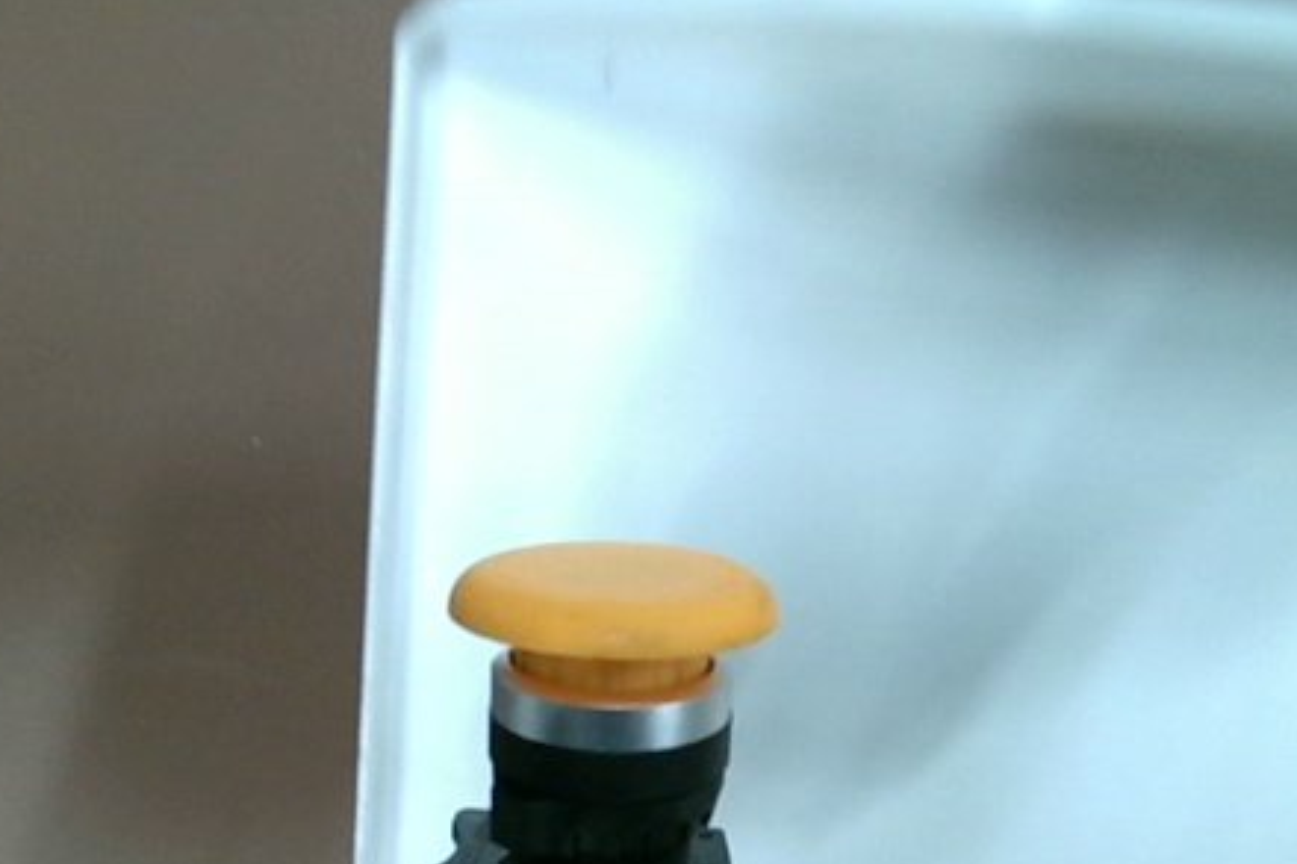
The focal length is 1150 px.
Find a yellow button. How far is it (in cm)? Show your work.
Location: (593, 614)
Opposite edges: (458, 620), (773, 620)
Size in pixels = 773 - 458 = 315 px
Real size ≈ 4.0 cm
Depth = focal length × real size / size in pixels = 1150 × 4.0 / 315 = 14.6 cm
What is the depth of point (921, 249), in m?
0.254
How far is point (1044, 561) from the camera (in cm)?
27.4
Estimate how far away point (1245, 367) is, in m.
0.262
